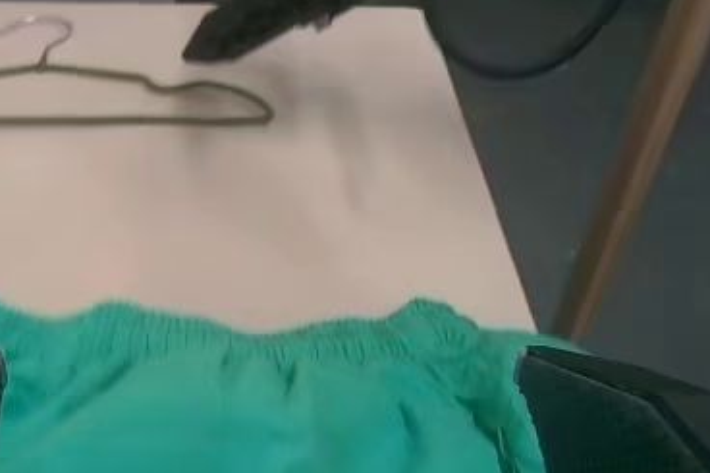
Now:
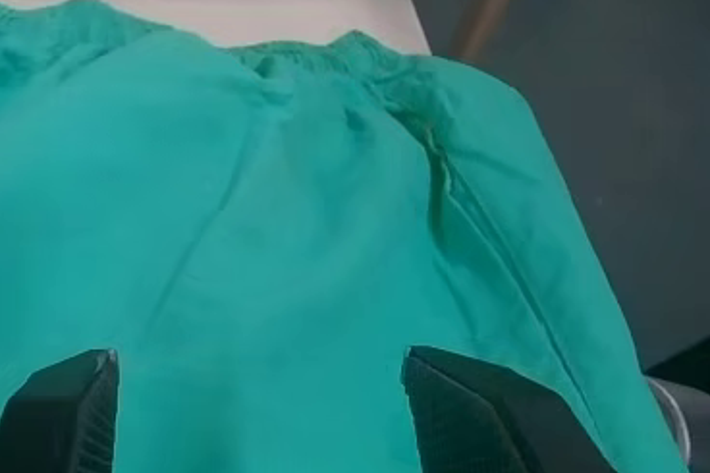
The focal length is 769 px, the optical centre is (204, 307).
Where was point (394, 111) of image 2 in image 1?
[462, 397]
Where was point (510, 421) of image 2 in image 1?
on the gripper
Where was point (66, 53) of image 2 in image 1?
[81, 374]
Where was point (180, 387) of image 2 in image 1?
out of view
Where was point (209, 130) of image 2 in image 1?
[217, 470]
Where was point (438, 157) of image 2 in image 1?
[509, 468]
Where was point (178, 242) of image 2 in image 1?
out of view
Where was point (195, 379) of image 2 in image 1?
out of view
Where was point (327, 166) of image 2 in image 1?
out of view
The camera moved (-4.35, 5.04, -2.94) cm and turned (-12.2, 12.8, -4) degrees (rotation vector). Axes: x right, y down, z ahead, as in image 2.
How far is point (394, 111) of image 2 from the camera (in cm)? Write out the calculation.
Same point in image 1: (462, 397)
Lens distortion: small
With the camera's turn undone = (462, 397) rotated by (12.2, -12.8, 4) degrees = (279, 243)
Parallax in y = 243 - 111 = 132 px
Pixels from centre = 243 - 307 = -64 px
Depth = (focal length * move down - pixels from centre * move ahead) / parallax = (769 * 5.04 - (-64) * (-2.94)) / 132 = (3875.76 - 188.16) / 132 = 3687.6 / 132 = 27.9 cm
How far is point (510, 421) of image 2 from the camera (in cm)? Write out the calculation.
Same point in image 1: it moves with the camera, so can't triangulate
Estimated depth ≈ 7.6 cm
